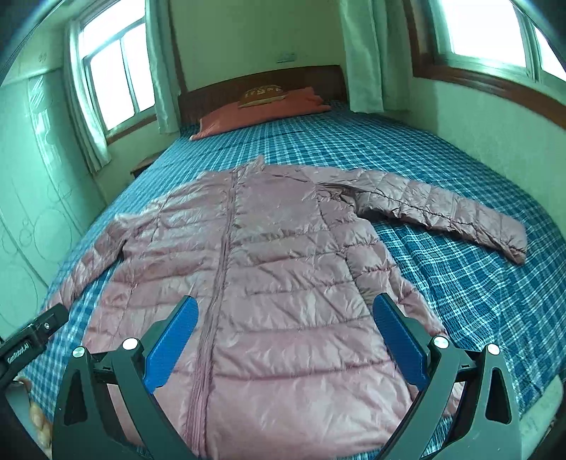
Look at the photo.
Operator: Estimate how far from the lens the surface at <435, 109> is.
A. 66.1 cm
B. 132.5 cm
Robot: A. 66.1 cm
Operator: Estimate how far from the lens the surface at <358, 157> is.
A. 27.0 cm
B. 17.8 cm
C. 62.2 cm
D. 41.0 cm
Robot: C. 62.2 cm
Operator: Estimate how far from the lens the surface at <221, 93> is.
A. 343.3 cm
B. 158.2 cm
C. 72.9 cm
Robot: B. 158.2 cm
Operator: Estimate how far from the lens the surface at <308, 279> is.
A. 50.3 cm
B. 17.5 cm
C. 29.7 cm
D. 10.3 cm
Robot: C. 29.7 cm
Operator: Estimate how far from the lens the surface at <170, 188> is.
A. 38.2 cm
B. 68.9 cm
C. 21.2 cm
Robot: B. 68.9 cm
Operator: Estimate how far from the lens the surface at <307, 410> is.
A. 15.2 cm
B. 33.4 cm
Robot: A. 15.2 cm
